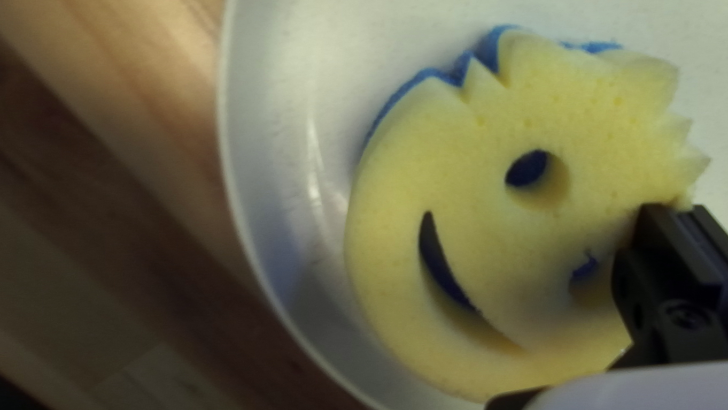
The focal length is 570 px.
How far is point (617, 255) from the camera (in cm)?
14.7
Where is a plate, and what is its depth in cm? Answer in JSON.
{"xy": [281, 90], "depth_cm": 16.0}
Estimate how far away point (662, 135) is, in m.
0.14
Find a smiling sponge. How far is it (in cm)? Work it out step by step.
Pixel: (474, 141)
Edge pixels: (436, 386), (583, 50)
Size in the image = sqrt((583 - 436)^2 + (386 - 50)^2) = 367 px
True size ≈ 10.2 cm
Distance = focal length * true size / size in the image = 570 * 10.2 / 367 = 15.8 cm
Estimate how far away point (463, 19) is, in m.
0.16
